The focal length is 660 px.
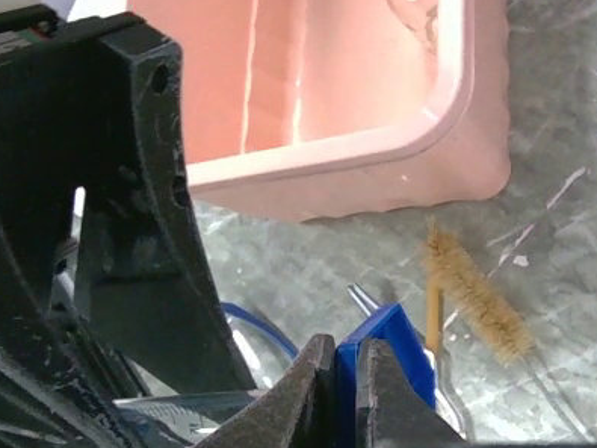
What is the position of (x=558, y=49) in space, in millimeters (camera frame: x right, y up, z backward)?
(158, 106, -389)

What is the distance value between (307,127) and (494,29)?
0.16 meters

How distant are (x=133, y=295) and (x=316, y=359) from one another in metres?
0.10

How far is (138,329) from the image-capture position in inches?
8.16

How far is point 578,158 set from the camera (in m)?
0.36

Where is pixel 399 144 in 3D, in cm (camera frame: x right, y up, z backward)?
(4.1, 3.2, -26.3)

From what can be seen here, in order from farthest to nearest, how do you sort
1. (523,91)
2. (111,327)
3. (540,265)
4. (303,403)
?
(523,91)
(540,265)
(111,327)
(303,403)

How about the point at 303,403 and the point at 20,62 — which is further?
the point at 20,62

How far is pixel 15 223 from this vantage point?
0.17m

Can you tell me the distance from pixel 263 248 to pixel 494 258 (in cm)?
17.4

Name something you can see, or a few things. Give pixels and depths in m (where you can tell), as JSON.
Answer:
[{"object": "small bristle brush", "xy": [472, 292], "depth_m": 0.365}, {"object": "pink tub", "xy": [360, 173]}]

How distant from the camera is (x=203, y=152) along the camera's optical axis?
428 mm

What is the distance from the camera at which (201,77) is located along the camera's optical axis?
1.440 feet

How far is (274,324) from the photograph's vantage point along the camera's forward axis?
1.500 feet

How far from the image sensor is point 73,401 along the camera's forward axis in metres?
0.16

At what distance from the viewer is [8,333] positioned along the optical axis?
5.89 inches

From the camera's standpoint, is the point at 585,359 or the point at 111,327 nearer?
the point at 111,327

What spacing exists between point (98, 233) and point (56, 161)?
0.090ft
